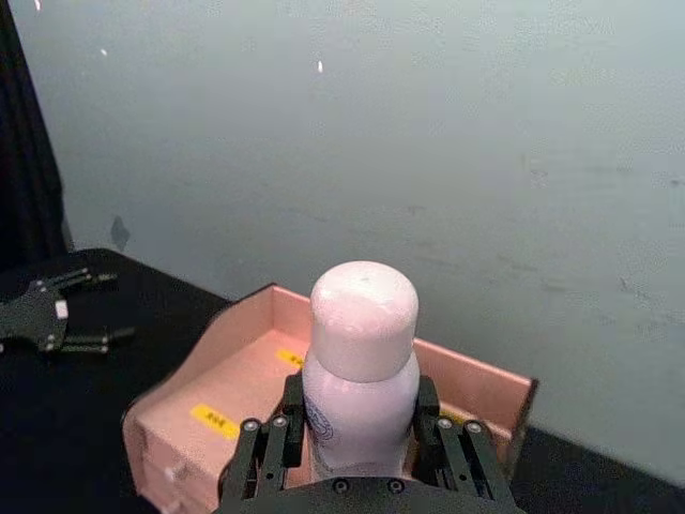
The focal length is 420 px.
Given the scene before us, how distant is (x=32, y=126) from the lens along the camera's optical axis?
846mm

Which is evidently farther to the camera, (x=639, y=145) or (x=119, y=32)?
(x=119, y=32)

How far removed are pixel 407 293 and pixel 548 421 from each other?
43.6cm

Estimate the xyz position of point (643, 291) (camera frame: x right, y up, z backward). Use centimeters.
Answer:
(27.4, -3.1, -37.7)

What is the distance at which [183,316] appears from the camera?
0.654 meters

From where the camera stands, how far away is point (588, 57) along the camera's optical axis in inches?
13.56

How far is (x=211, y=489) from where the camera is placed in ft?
1.022

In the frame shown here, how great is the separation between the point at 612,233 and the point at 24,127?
1020 mm

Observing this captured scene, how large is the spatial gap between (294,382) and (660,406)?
41.8 centimetres

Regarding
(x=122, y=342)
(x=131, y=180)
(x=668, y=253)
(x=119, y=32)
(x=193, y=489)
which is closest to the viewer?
(x=193, y=489)

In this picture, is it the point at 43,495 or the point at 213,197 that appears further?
the point at 213,197

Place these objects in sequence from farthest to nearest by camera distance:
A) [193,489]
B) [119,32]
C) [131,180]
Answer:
1. [131,180]
2. [119,32]
3. [193,489]

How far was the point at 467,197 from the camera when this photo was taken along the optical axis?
1.435 feet

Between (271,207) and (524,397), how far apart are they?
399 millimetres

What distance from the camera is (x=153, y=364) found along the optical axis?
1.778ft

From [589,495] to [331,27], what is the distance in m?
0.538

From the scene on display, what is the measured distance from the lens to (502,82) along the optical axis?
385 millimetres

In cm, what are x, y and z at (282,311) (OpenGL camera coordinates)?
(-6.3, -5.9, -46.2)

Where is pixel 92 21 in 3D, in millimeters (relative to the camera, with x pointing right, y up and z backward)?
(-399, 381, -675)

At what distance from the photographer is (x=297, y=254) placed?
1.947 ft

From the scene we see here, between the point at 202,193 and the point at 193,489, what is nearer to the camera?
the point at 193,489

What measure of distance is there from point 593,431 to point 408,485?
44.4 centimetres

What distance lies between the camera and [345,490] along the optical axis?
0.099m
